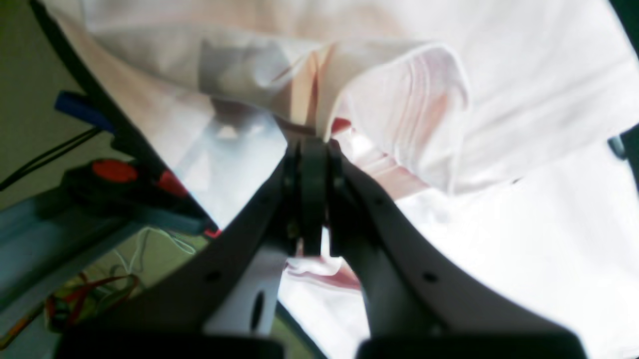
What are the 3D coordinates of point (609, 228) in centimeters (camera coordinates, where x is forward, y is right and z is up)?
(17.2, 18.6, -3.1)

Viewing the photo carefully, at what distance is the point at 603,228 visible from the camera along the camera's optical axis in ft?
0.567

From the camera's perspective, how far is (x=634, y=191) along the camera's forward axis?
0.163 metres

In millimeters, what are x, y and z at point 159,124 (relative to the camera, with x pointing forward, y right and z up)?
(169, -99, 34)

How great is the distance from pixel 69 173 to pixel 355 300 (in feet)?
0.644

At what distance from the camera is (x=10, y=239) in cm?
15.9

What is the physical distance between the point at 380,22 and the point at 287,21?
49mm

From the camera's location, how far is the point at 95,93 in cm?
17.0

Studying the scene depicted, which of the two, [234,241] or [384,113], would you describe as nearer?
[234,241]

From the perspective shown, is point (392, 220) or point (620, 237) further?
point (620, 237)

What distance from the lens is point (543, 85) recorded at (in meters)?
0.145

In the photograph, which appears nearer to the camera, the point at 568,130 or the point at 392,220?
the point at 392,220

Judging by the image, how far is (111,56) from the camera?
6.12 inches

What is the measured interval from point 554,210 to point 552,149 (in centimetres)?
4.2

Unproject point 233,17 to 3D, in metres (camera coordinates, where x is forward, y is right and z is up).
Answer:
(0.144, -0.045, 0.086)

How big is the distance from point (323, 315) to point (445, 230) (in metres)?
0.112

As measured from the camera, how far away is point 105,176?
0.153 meters

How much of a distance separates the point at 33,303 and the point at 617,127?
344 millimetres

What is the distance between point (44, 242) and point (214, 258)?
18.5cm

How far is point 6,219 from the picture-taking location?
0.537 ft

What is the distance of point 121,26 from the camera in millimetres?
144
